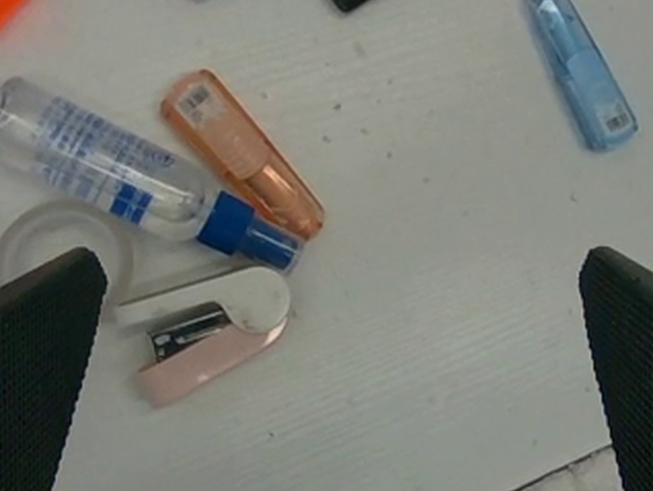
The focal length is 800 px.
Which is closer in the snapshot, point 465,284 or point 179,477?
point 179,477

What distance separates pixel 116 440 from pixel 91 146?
0.116 m

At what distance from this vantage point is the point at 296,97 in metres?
0.351

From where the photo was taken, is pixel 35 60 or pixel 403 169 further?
pixel 403 169

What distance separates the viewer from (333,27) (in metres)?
0.356

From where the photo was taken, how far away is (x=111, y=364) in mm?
328

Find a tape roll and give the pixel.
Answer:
(46, 245)

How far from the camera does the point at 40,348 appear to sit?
128 millimetres

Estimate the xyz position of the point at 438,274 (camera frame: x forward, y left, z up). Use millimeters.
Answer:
(361, -51, -13)

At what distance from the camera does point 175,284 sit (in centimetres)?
33.2

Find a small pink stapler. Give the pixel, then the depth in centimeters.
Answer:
(210, 331), 31.6 centimeters

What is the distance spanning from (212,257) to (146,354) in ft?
0.151

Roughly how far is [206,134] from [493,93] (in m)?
0.139

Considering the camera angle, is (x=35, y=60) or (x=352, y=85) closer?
(x=35, y=60)

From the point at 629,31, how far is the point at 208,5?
21.1cm

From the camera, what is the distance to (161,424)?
332 mm

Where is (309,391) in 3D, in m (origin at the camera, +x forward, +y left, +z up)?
(0.346, 0.007, -0.061)

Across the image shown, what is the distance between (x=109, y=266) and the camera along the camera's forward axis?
32.5 cm

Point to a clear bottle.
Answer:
(128, 173)

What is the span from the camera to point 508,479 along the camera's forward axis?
36.4cm
